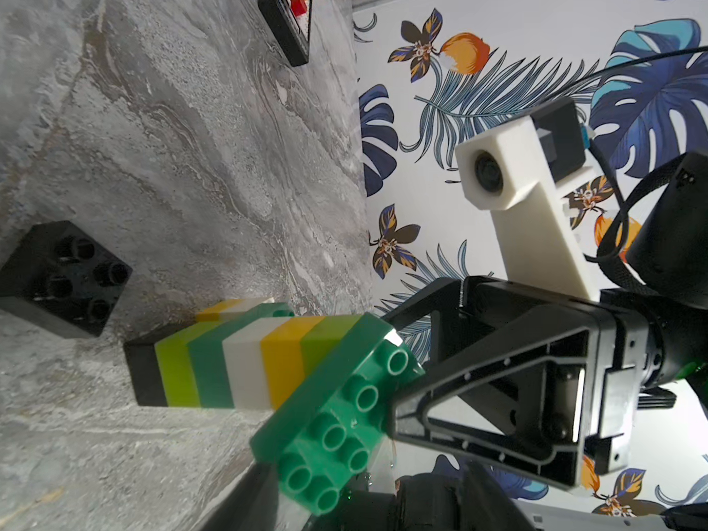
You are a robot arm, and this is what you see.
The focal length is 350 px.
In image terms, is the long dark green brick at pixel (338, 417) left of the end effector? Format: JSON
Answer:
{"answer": true}
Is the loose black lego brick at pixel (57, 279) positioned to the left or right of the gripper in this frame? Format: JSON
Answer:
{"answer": "left"}
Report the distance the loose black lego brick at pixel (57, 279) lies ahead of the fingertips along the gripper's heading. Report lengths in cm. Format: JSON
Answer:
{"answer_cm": 5.1}
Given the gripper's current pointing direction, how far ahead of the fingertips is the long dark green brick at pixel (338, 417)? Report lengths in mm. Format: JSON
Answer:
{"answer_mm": 24}
